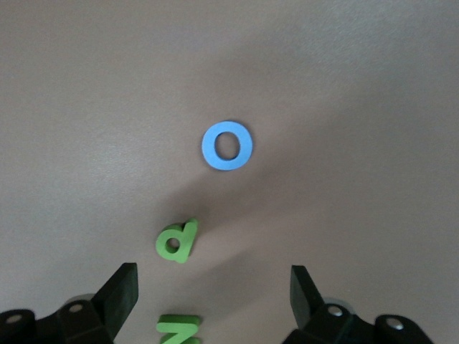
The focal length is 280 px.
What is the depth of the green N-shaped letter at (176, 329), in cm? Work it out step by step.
Real span ≈ 3.1 cm
Edge pixels: (157, 329), (198, 329)
Apparent span = 198 - 157 = 41 px
Depth = focal length * real span / apparent span = 280 * 3.1 / 41 = 21.2 cm
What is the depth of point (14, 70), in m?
0.176
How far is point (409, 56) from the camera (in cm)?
17.6
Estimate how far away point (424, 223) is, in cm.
19.9
